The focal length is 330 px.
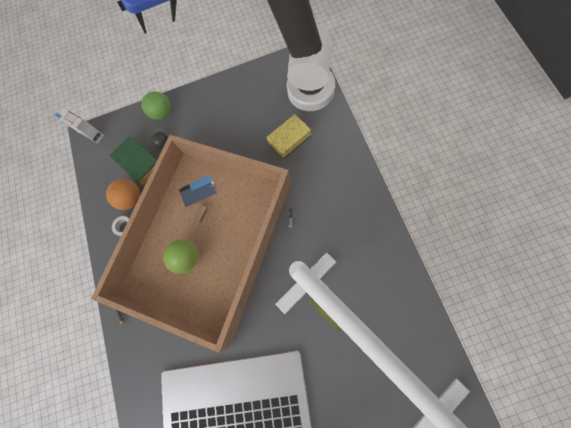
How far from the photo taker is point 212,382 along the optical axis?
68.5cm

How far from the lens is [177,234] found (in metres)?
0.79

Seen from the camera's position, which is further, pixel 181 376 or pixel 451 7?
pixel 451 7

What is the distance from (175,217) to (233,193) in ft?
0.50

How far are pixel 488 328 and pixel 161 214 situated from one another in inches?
52.17

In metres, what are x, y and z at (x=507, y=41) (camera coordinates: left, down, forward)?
(-1.123, -0.874, 1.671)

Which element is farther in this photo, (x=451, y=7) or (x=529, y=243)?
(x=451, y=7)

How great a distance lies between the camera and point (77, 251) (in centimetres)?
160.4

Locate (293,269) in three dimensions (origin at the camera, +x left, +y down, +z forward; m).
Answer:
(-0.011, 0.078, 0.463)

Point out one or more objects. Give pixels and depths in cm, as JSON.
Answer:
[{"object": "sponge", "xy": [289, 136], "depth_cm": 79.5}, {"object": "block", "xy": [199, 213], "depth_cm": 77.9}, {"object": "card", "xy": [197, 191], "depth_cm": 81.2}]

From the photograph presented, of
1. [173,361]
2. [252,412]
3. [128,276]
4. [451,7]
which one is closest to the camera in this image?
[252,412]

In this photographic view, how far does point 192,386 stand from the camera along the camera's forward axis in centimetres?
68.7

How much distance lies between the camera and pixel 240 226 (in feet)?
2.55

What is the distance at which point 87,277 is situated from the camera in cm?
156.2

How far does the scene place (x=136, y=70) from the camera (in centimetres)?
185.6

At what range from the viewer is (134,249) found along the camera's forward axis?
30.21 inches

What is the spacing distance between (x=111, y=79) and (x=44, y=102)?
0.41 m

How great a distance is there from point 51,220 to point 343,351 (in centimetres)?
164.5
